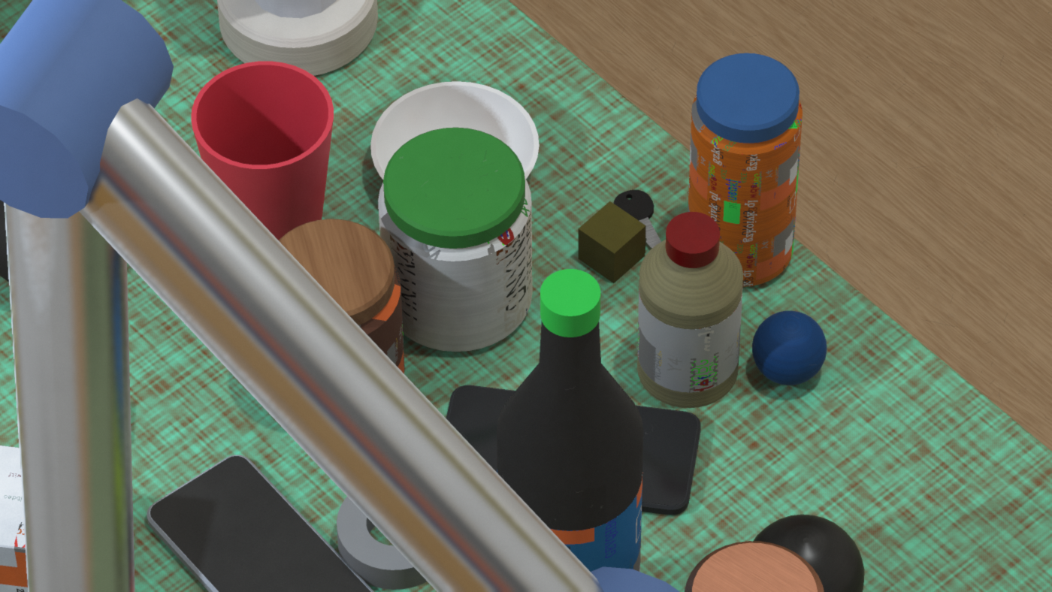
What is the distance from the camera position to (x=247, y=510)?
95.41 inches

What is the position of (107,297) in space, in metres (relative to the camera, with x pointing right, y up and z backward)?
(-0.188, -0.001, -1.947)

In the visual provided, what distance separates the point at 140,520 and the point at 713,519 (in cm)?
32.2

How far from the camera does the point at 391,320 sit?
95.16 inches

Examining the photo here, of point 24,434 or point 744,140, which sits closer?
point 24,434

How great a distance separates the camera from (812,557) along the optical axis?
7.650 feet

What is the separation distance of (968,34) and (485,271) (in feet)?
4.783

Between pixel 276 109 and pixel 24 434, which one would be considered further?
pixel 276 109

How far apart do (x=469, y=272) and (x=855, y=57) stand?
1420 mm

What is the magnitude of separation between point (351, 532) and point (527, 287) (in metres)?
0.193

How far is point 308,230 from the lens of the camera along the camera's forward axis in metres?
2.426

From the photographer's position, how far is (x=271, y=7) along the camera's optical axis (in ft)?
8.581

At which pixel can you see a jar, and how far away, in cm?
(748, 159), 243.3 cm

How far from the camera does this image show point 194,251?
183.6cm

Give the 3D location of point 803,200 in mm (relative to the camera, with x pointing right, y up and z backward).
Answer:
(238, 82, -3707)

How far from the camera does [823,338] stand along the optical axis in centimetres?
246.8

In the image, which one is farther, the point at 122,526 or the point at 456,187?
the point at 456,187

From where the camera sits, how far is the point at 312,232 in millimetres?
2425
